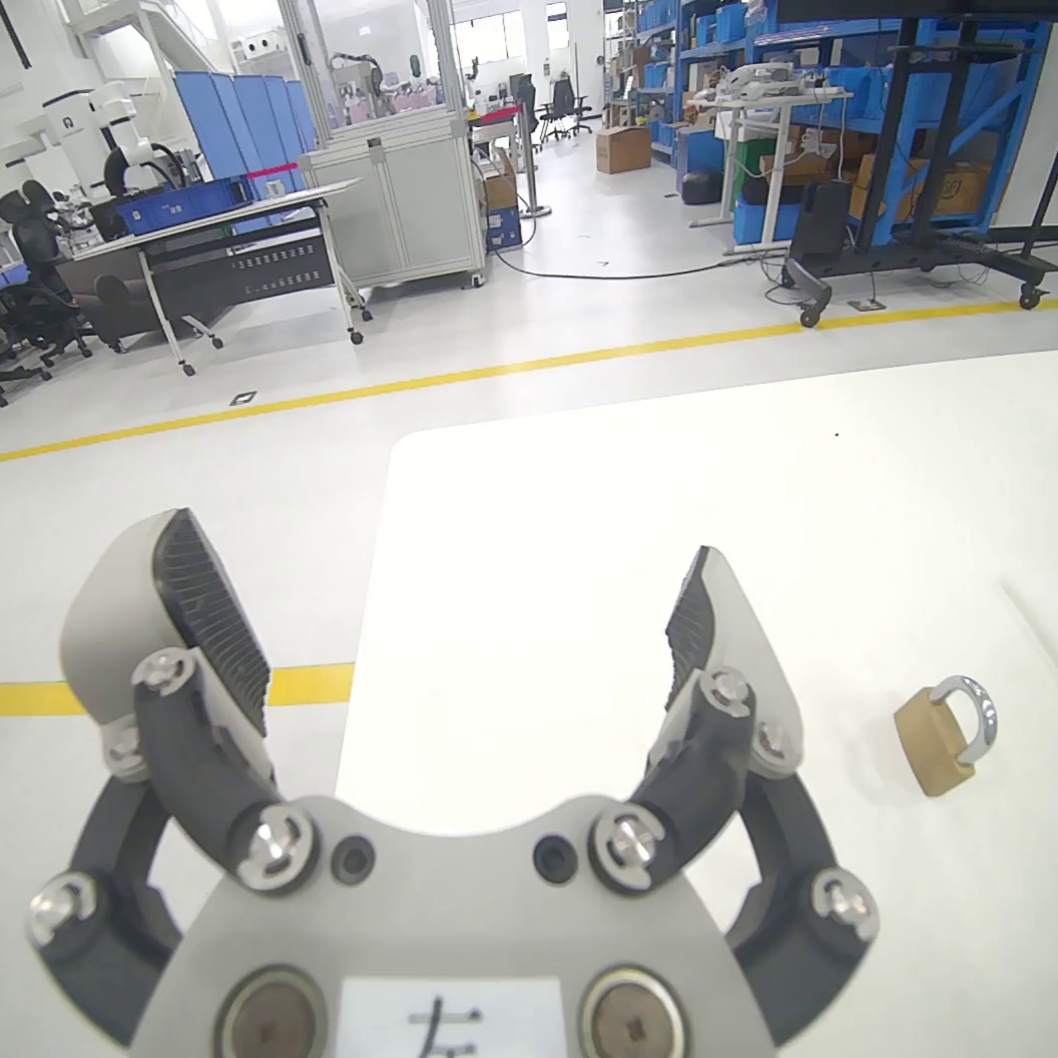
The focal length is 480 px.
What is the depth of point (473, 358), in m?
2.246
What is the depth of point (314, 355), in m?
2.579
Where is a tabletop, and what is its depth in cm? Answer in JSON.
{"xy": [593, 499], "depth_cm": 40.3}
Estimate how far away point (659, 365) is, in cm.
192.6
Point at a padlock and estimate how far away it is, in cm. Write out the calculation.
Location: (943, 737)
Endpoints: (928, 687), (972, 775)
Apparent span = √((972 - 928)² + (775 - 687)²) = 98 px
Real span ≈ 4.3 cm
Depth = focal length × real span / apparent span = 480 × 4.3 / 98 = 21.1 cm
